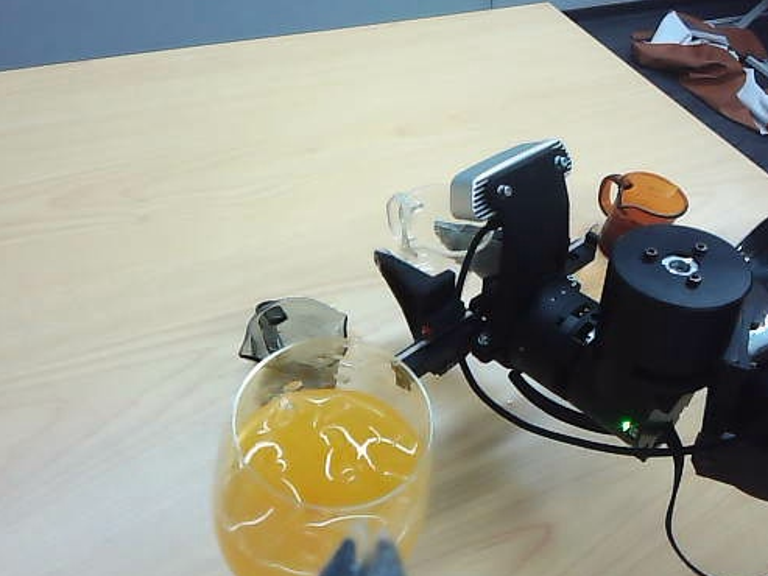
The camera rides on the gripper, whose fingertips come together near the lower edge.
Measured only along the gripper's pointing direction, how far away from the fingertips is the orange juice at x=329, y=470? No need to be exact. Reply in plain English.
The orange juice at x=329, y=470 lies ahead of the gripper tips, along the gripper axis, by 12 centimeters.

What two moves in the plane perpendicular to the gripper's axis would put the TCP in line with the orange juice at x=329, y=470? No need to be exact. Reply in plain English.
To center the orange juice at x=329, y=470 on the tool axis, the gripper moves 3 centimeters left and 10 centimeters down.

